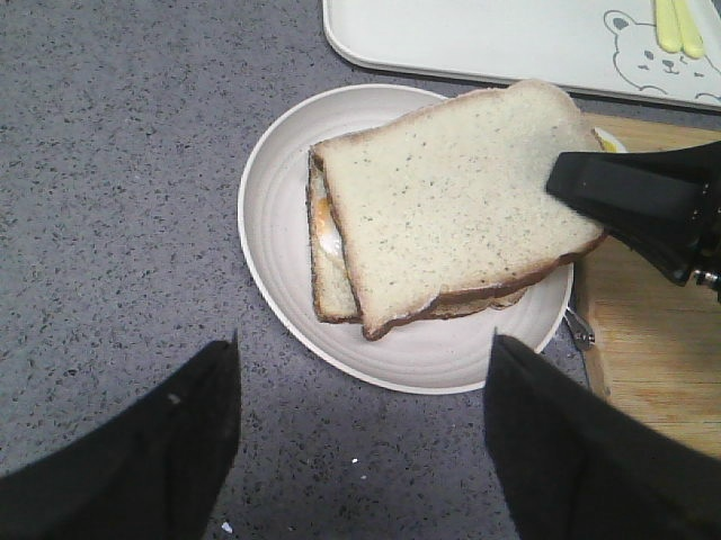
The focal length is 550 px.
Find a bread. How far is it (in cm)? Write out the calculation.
Location: (444, 213)
Endpoints: (436, 104), (500, 296)
Span in the image = √((500 − 436)² + (296 − 104)²) = 202 px
True span ≈ 10.8 cm
Depth = focal length × true span / span in the image = 550 × 10.8 / 202 = 29.4 cm
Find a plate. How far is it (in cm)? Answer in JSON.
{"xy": [424, 357], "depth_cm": 30.4}
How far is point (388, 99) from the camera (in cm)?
36.2
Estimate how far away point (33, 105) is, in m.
0.32
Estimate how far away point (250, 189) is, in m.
0.30
